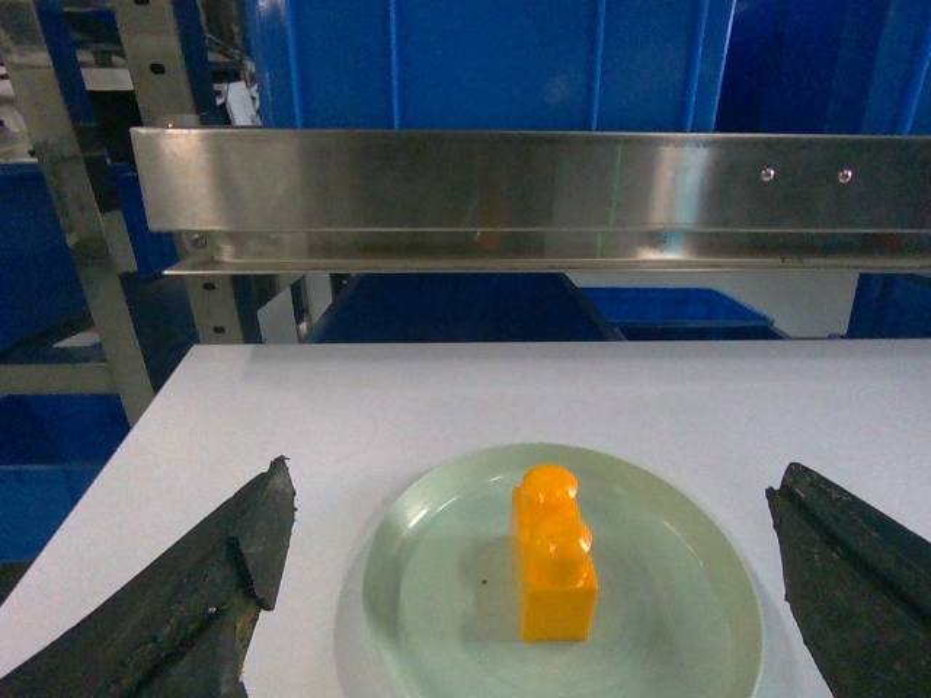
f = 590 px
Sideways and up-down adjustment to point the claw at the pale green plate at pixel (698, 612) (millimeters)? Just the number. Use signs: + is left and up. Not visible? Then just say 'unknown'. [-95, -171]
At which pixel can you see the yellow block, and how far away, in millimeters? Not visible? Then just say 'unknown'. (553, 559), 246 mm
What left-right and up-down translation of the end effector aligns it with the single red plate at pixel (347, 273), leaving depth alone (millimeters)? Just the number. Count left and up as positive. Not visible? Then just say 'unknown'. unknown
